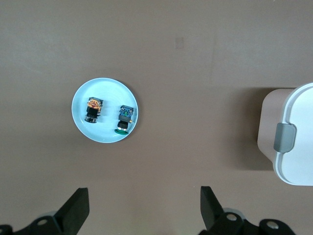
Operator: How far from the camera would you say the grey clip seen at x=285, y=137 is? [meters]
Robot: ~0.408 meters
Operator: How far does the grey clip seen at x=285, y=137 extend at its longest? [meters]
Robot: ~0.066 meters
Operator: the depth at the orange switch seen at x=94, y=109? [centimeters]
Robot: ~51.5 centimeters
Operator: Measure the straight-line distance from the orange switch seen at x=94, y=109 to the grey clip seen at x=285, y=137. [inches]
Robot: ~18.4 inches
